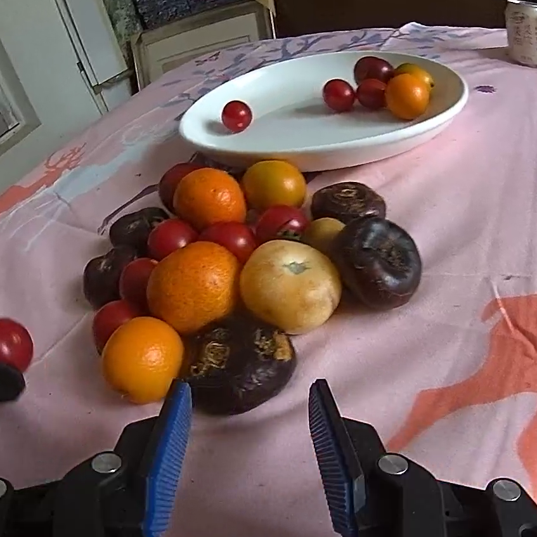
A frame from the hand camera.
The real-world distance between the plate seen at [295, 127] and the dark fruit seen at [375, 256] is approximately 21.2 cm.
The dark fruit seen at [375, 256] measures 4.1 cm across.
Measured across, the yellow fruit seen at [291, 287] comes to 4.2 cm.
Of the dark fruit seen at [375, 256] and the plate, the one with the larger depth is the plate.
